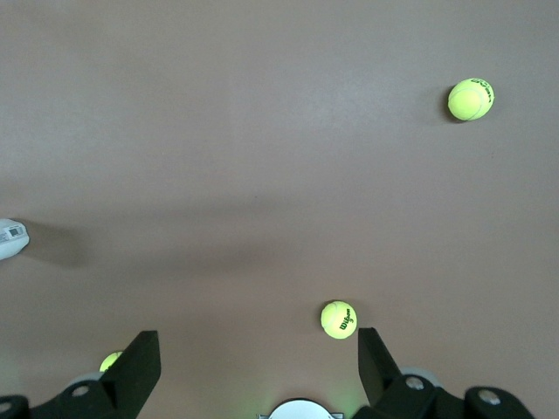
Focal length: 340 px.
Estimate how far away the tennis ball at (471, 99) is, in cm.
53.4
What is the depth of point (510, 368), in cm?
69.0
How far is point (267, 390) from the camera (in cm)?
72.3
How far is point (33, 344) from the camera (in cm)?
71.9
